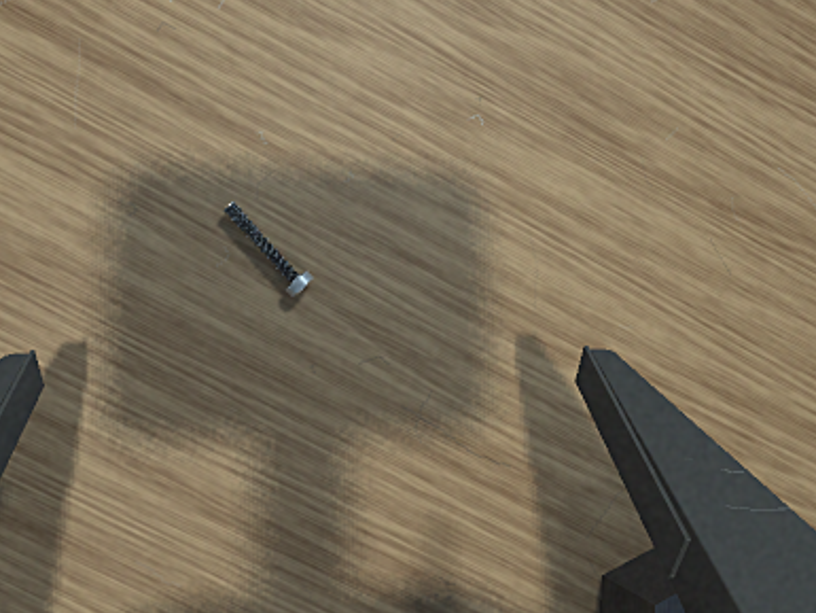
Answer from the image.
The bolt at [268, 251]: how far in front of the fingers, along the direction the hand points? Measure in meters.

0.035m

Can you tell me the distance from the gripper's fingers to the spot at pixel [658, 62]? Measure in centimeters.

11.4cm

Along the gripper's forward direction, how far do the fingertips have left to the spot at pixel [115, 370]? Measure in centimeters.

2.0cm

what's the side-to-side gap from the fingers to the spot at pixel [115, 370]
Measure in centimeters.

Left 3.7cm

